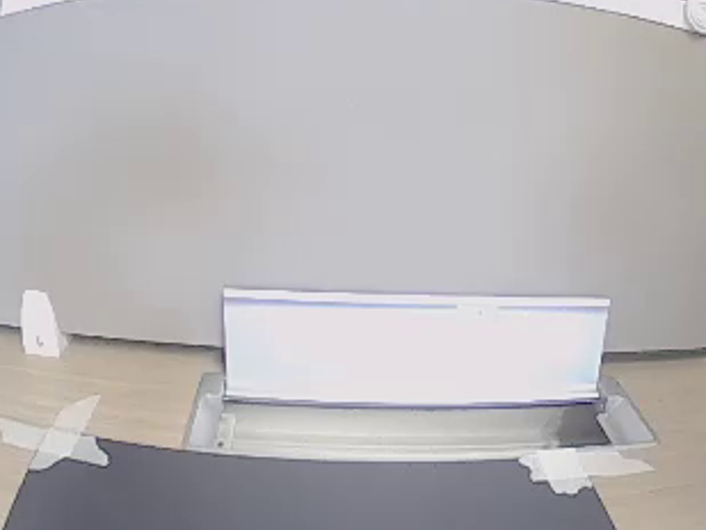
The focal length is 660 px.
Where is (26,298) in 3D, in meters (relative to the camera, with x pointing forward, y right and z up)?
(0.503, -0.306, -0.032)

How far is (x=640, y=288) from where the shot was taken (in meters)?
0.51

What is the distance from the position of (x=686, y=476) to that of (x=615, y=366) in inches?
6.84

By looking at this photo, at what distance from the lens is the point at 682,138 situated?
46.8cm

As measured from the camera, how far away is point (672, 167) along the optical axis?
477mm

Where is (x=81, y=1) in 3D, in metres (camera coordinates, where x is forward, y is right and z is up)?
(0.419, -0.230, 0.209)

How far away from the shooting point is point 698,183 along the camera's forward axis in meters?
0.48

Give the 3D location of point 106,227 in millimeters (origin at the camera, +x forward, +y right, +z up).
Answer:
(487, -205, 29)

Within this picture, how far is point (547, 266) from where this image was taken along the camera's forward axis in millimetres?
504

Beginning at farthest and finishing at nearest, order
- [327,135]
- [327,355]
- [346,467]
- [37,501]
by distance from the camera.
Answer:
[327,355] → [327,135] → [346,467] → [37,501]

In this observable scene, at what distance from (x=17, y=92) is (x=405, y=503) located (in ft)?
1.46

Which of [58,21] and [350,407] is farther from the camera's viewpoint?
[350,407]

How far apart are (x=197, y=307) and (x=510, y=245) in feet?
0.83

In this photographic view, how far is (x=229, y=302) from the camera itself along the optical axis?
0.50 meters

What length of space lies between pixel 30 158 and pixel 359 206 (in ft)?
0.96

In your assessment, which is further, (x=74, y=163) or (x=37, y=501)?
(x=74, y=163)

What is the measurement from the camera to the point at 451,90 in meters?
0.46

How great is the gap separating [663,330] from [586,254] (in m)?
0.12

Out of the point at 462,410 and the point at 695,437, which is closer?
the point at 695,437

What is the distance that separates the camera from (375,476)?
1.324 feet

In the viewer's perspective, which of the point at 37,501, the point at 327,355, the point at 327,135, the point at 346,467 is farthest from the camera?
the point at 327,355

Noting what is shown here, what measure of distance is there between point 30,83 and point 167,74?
0.14 meters

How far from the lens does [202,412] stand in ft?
1.53
